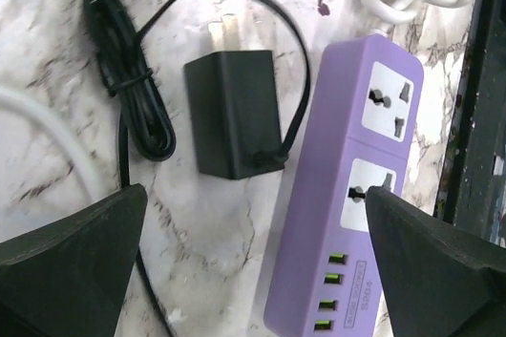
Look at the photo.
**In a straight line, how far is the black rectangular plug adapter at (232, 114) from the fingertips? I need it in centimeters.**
3.4cm

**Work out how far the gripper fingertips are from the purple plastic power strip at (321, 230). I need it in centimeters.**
4.3cm

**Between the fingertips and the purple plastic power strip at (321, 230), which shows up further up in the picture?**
the fingertips

